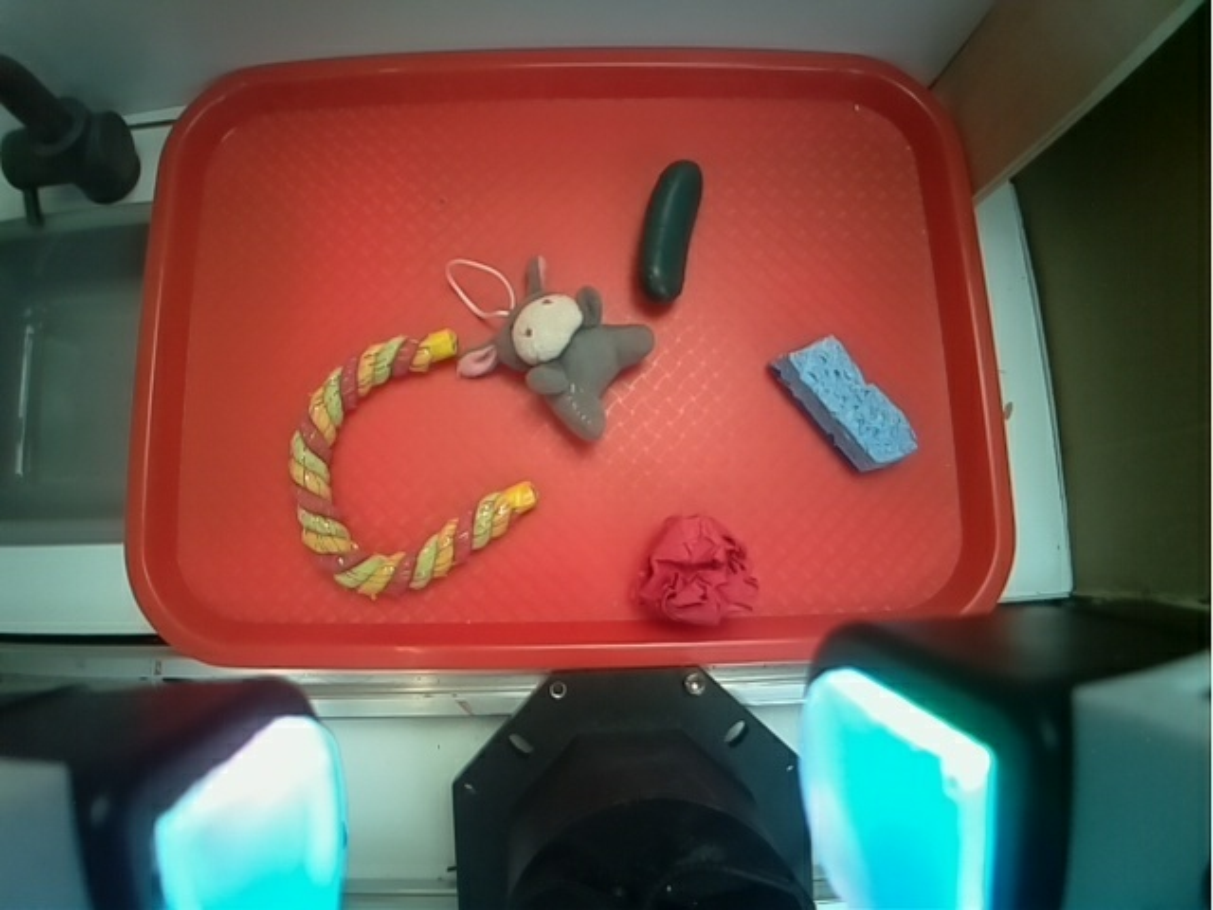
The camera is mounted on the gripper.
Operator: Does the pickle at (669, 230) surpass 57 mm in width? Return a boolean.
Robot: false
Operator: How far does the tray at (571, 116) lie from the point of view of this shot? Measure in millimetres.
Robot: approx. 325 mm
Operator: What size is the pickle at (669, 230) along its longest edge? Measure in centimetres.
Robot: approx. 7.2 cm
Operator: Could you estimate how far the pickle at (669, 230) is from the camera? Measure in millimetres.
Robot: approx. 295 mm
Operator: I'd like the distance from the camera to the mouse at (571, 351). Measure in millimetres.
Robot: approx. 278 mm
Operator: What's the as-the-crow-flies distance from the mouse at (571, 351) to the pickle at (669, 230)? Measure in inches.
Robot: approx. 3.1 in
